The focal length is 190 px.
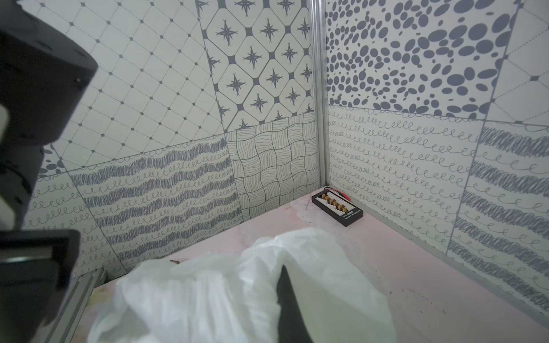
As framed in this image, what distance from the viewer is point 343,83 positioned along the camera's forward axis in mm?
549

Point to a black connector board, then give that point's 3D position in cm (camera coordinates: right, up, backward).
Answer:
[337,206], at (19.3, -10.5, -56.3)

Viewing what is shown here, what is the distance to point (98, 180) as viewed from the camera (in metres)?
0.451

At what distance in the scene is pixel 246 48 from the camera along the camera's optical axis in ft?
1.649

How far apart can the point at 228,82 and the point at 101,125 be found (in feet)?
0.988

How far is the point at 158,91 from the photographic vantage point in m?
0.447

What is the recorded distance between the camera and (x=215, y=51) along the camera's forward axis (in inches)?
18.64

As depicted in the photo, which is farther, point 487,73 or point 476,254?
point 476,254

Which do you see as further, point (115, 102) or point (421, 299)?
point (115, 102)

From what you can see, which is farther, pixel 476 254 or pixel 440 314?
pixel 476 254

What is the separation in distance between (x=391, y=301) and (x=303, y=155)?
0.445 meters

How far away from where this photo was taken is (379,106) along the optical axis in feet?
1.536

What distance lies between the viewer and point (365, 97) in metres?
0.496

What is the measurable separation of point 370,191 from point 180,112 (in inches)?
22.13

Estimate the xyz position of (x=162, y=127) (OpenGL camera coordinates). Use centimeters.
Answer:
(-27.0, 9.2, -47.4)

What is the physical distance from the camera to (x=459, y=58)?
1.037 ft

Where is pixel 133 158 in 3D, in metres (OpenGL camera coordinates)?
(-0.337, 0.020, -0.467)

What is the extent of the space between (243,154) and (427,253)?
1.641 feet
